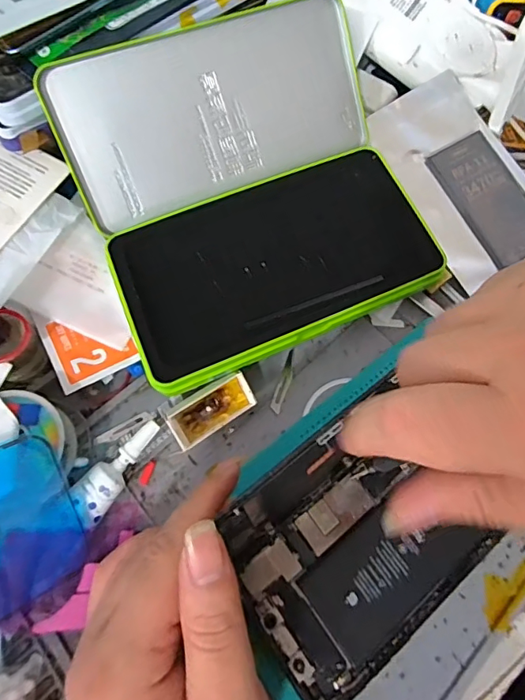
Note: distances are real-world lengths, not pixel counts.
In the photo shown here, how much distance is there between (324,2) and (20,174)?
0.220 m

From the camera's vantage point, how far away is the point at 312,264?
0.968ft

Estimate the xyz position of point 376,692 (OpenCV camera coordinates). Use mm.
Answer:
(54, 156, 253)

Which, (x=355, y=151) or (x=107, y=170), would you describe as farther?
(x=355, y=151)

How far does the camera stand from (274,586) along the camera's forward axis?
10.08 inches

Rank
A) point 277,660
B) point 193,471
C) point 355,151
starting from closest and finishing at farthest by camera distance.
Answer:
point 277,660
point 193,471
point 355,151

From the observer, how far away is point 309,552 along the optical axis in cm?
26.0

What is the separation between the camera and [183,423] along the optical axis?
10.96 inches

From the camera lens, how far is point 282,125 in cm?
30.6

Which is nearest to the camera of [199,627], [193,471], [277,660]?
[199,627]

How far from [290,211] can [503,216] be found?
5.76 inches

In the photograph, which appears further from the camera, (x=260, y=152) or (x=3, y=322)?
(x=260, y=152)

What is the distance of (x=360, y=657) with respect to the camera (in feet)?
0.811

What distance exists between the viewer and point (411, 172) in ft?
1.068

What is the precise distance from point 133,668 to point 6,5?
1.089 ft

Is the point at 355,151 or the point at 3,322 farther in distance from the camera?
the point at 355,151

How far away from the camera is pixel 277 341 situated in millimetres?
283

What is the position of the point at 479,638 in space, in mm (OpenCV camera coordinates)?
(106, 137, 259)

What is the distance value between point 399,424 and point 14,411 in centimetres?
19.3

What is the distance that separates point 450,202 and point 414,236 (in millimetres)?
57

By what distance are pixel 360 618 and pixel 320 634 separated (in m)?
0.020

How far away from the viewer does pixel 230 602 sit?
7.50 inches

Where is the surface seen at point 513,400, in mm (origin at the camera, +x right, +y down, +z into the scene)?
(68, 13, 133)
